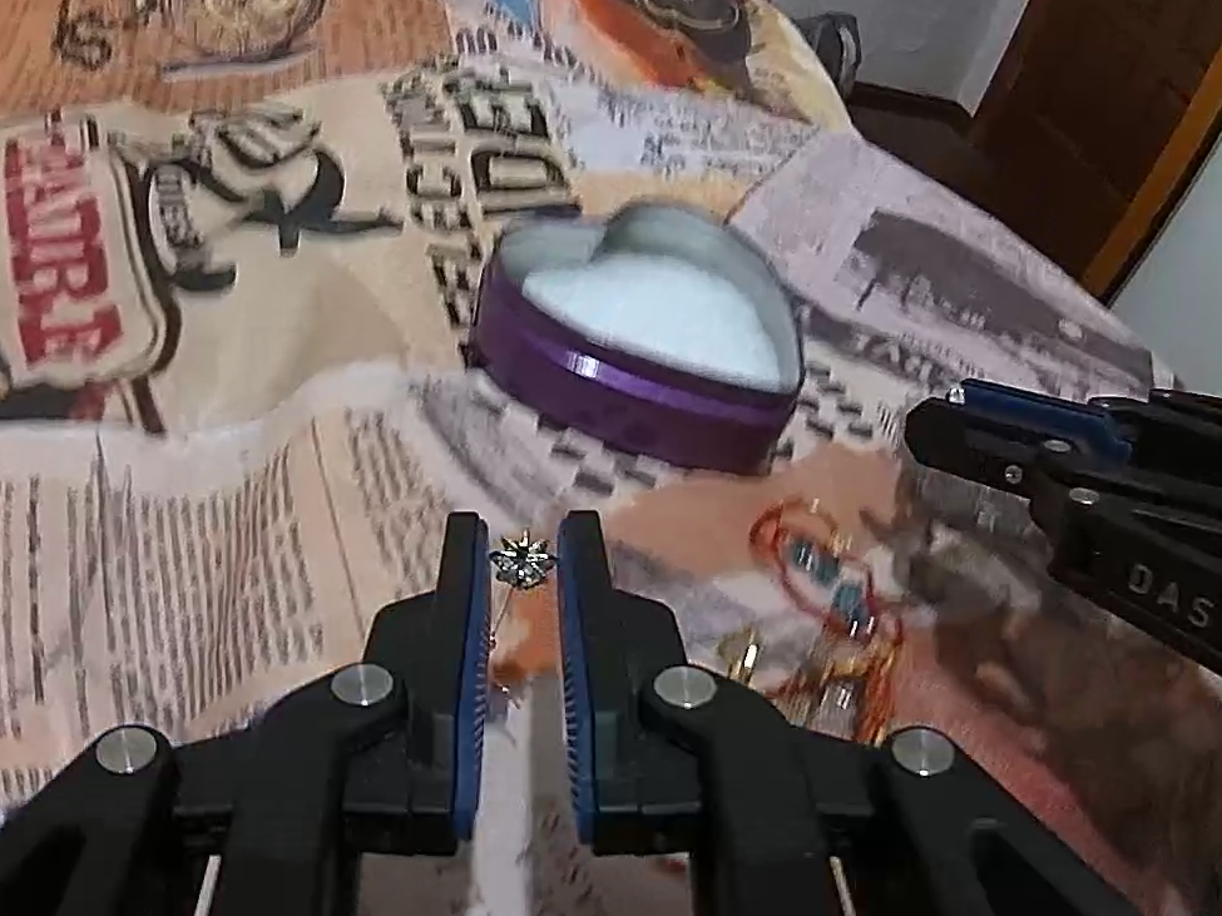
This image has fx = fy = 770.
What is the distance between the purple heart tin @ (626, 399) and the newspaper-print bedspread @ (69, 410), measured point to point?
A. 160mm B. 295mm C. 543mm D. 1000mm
A.
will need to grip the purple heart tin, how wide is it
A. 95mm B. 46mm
A.
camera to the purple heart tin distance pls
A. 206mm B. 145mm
A.
